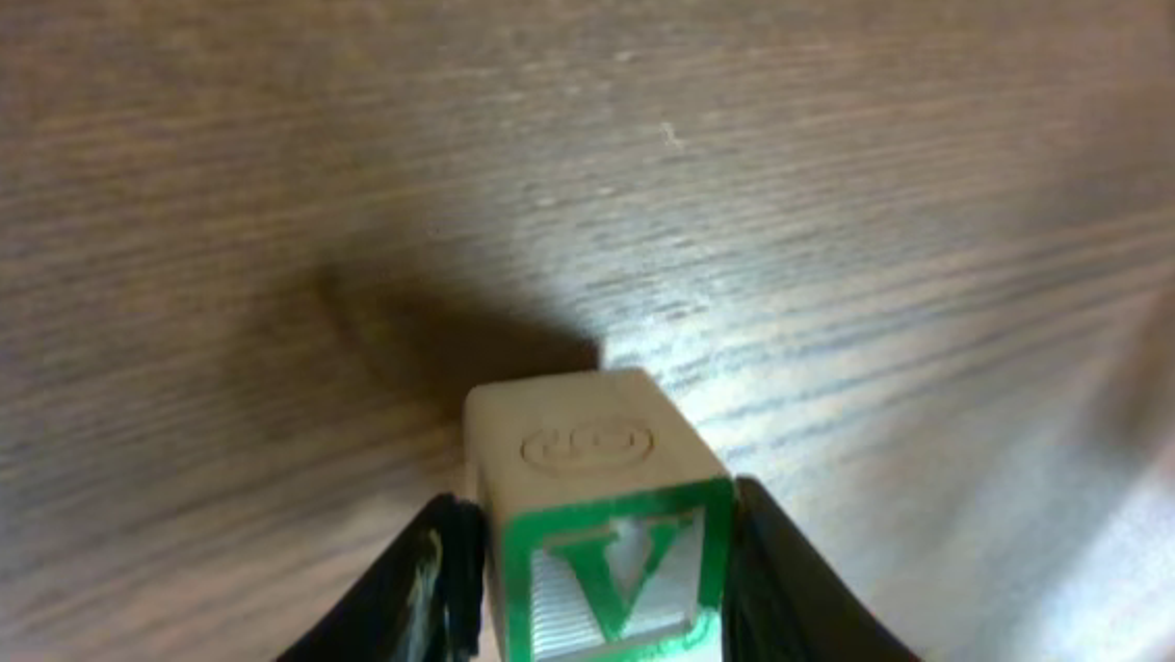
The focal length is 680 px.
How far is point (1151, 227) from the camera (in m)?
0.20
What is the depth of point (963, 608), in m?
0.23
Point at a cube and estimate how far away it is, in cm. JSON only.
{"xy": [597, 471], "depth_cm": 8.1}
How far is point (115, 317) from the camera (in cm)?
7.7
